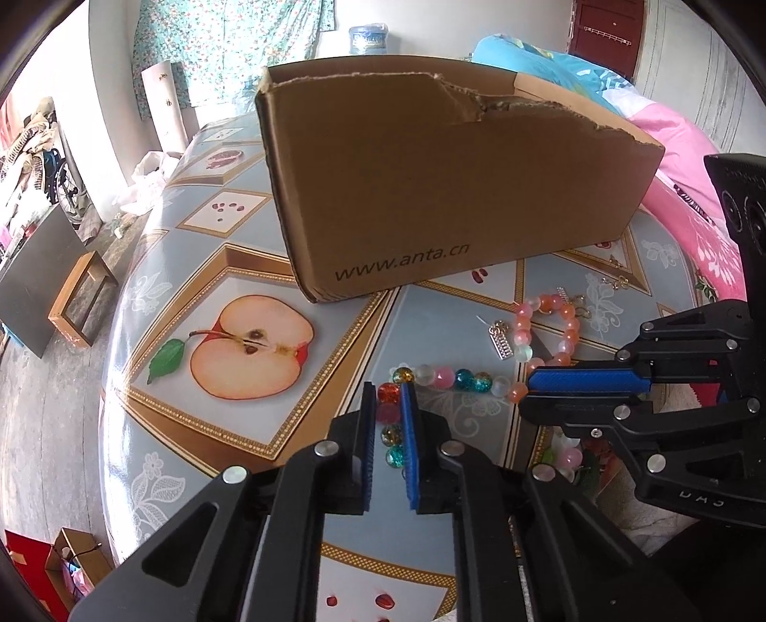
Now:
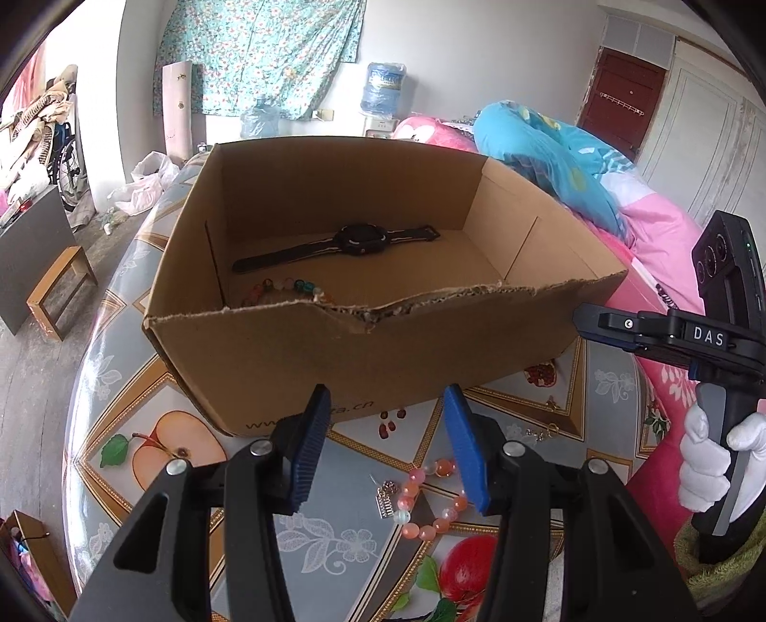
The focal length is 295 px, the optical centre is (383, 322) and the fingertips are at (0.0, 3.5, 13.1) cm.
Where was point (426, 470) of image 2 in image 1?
[531, 305]
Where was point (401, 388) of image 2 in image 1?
[493, 229]
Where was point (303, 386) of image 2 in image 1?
[408, 209]
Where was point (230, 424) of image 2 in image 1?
[320, 276]
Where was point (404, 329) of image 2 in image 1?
[504, 131]
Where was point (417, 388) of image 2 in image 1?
[507, 235]
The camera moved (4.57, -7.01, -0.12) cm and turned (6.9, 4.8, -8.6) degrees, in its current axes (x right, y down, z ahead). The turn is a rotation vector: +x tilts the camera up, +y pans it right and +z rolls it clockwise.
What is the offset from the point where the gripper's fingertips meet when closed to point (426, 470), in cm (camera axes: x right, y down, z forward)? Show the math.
Same point in image 1: (531, 305)
Lens distortion: too large to triangulate
Estimated depth: about 16.5 cm
Right of the camera: about 2.6 cm
Down from the camera: about 9.2 cm
From the fingertips = (right, down, depth) - fingertips = (2.6, 9.2, 16.5) - (0.0, 3.5, 13.1) = (2.6, 5.7, 3.4) cm
If I closed now, would that point be between the fingertips? no
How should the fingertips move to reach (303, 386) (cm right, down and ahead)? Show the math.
Same point in image 1: (408, 209)
Lens distortion: too large to triangulate
Estimated depth: about 12.9 cm
Right of the camera: about -3.7 cm
Down from the camera: about 2.9 cm
From the fingertips = (right, down, depth) - fingertips = (-3.7, 2.9, 12.9) - (0.0, 3.5, 13.1) = (-3.7, -0.6, -0.2) cm
If I closed now, would that point be between the fingertips? maybe
